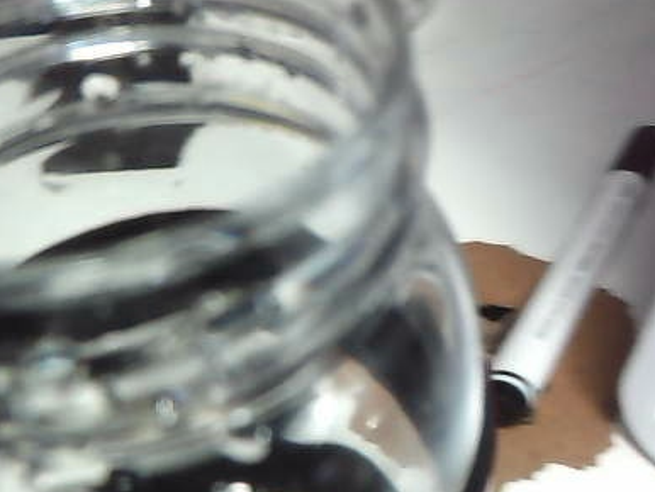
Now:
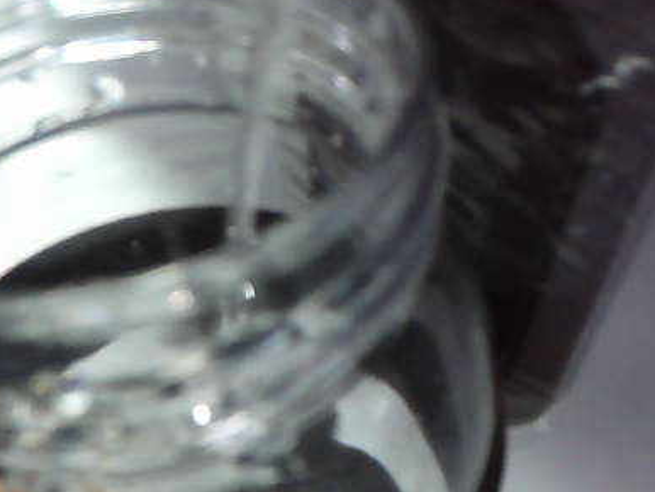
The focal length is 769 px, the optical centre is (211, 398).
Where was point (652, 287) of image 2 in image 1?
out of view
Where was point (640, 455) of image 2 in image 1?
out of view
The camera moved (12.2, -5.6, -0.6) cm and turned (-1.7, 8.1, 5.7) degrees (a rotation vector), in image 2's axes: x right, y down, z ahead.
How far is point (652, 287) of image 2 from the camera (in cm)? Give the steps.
Same point in image 1: out of view, so can't triangulate
Depth by eye ≈ 31.5 cm
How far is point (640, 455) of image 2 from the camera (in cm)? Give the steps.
Same point in image 1: out of view, so can't triangulate
Depth by eye ≈ 27.2 cm
